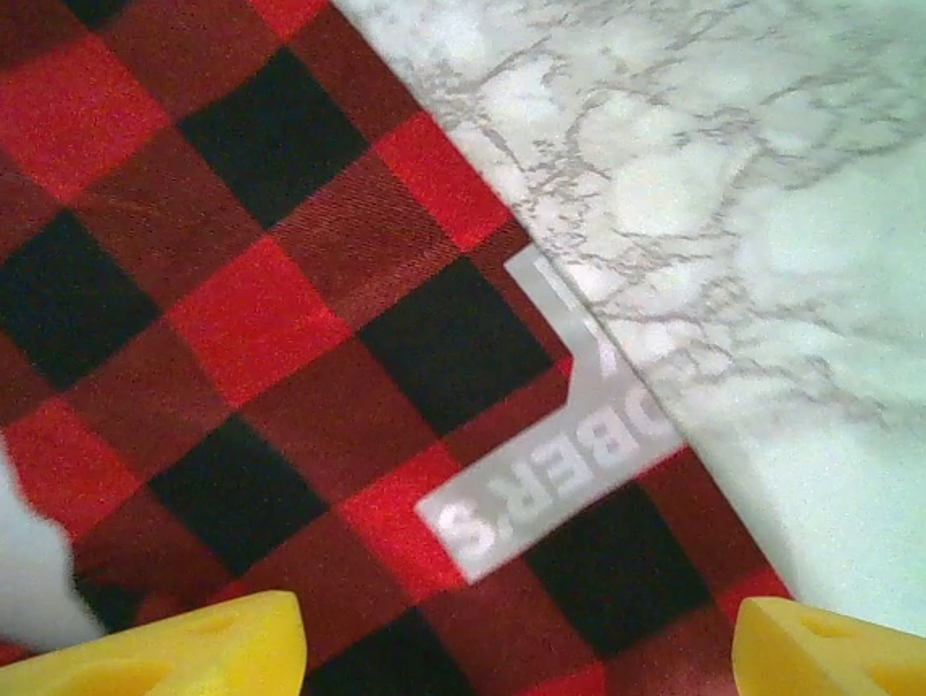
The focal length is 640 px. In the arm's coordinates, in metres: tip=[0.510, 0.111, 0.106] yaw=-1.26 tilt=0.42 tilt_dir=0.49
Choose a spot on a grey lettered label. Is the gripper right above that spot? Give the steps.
Grey lettered label: pixel (549, 475)
Going straight down, the gripper lands at: (546, 506)
Gap right in the picture ≈ 0.001 m
Gap up in the picture ≈ 0.008 m
Picture right, in the arm's axes = (cos(yaw), sin(yaw)) = (cos(-1.26), sin(-1.26)) = (0.306, -0.952)
Picture up, in the arm's axes = (-sin(yaw), cos(yaw)) = (0.952, 0.306)
Move = gap right × picture right + gap up × picture up = 0.001 × (0.306, -0.952) + 0.008 × (0.952, 0.306) = (0.008, 0.001) m
New position = tip + move = (0.510, 0.111) + (0.008, 0.001) = (0.518, 0.112) m
Distance to move = √(0.008² + 0.001²) = 0.008 m
Lined up (within 0.02 m)? 0.008 < 0.02, so yes
